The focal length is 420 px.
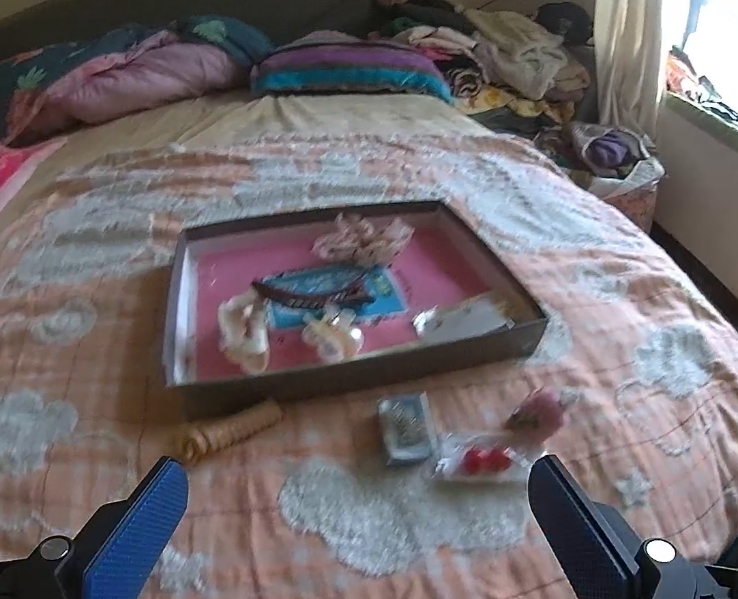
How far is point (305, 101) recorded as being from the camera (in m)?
1.082

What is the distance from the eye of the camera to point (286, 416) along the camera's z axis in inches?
11.08

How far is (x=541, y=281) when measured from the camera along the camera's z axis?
1.416 feet

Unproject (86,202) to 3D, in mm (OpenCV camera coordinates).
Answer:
(-445, -168, 549)

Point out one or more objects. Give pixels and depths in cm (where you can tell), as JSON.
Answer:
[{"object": "pale bow", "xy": [360, 236], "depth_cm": 43.8}, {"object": "dark hair clip", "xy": [316, 295]}, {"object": "tray", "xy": [356, 383], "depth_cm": 29.7}, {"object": "small grey packet", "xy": [406, 427], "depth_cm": 26.6}, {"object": "white packet", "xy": [462, 318], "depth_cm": 33.8}, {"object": "pink ornament", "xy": [537, 414], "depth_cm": 26.7}]

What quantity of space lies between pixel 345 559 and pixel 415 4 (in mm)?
2120

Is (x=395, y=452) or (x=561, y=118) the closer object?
(x=395, y=452)

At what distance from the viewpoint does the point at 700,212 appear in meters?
1.351

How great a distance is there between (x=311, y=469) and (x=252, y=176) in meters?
0.487

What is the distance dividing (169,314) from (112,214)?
0.320 metres

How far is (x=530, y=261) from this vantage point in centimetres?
46.6

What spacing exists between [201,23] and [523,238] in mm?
1223

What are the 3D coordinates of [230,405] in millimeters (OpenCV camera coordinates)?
(-95, 71, 272)

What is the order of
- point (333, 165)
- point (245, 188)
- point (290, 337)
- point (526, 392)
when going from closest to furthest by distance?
1. point (526, 392)
2. point (290, 337)
3. point (245, 188)
4. point (333, 165)

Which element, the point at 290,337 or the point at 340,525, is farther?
the point at 290,337

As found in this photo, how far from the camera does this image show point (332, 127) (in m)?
0.859

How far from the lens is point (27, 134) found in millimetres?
895

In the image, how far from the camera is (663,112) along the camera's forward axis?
1.391 m
